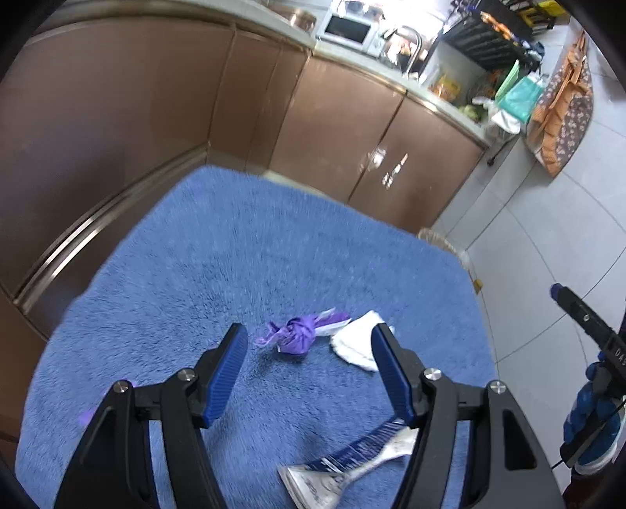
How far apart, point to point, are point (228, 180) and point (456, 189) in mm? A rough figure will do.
1061
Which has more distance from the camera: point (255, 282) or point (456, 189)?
point (456, 189)
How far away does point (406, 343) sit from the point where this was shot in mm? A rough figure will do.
268
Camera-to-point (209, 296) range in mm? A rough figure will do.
222
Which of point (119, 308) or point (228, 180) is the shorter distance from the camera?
point (119, 308)
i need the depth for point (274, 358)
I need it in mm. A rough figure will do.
206
